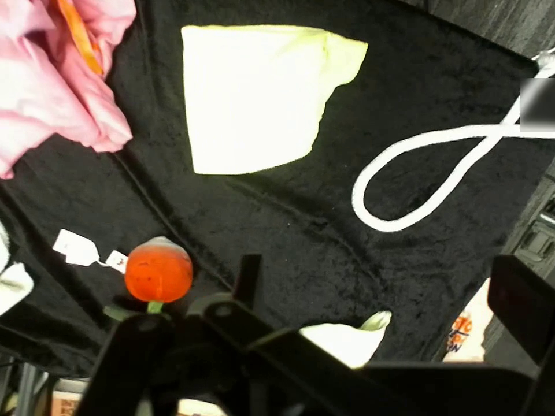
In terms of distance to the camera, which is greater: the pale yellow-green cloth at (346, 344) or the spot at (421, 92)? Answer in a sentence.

As for the pale yellow-green cloth at (346, 344) and the spot at (421, 92), the farther away is the pale yellow-green cloth at (346, 344).

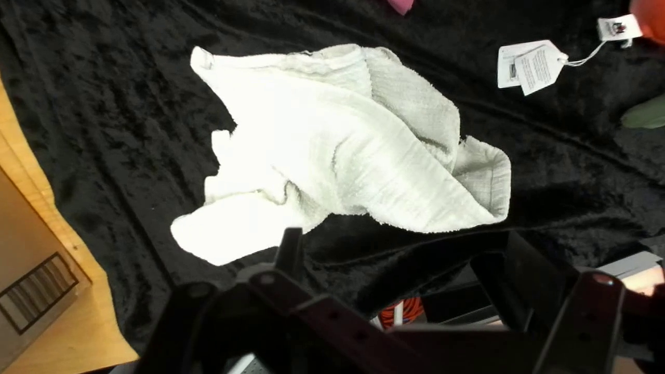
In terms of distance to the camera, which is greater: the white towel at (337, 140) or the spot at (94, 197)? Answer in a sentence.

As for the white towel at (337, 140) and the spot at (94, 197), the farther away is the spot at (94, 197).

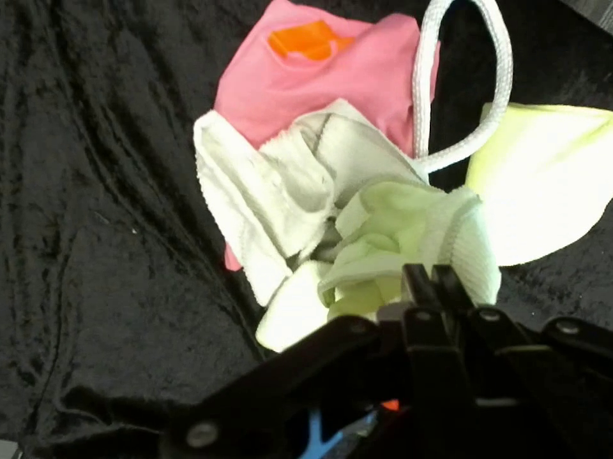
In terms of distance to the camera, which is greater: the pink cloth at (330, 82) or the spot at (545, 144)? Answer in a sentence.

As for the pink cloth at (330, 82) and the spot at (545, 144), the farther away is the spot at (545, 144).

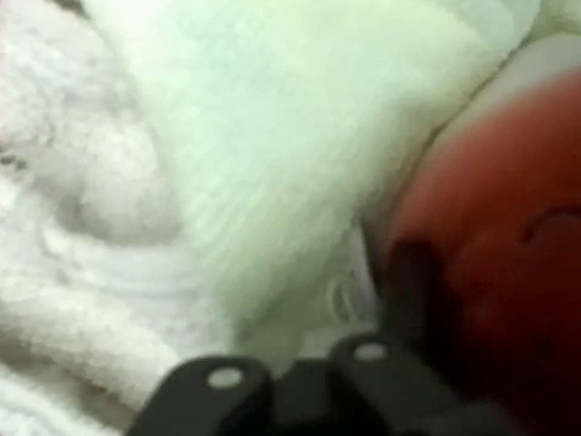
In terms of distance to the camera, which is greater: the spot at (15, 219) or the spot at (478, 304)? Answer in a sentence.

As for the spot at (15, 219) and the spot at (478, 304), the farther away is the spot at (15, 219).

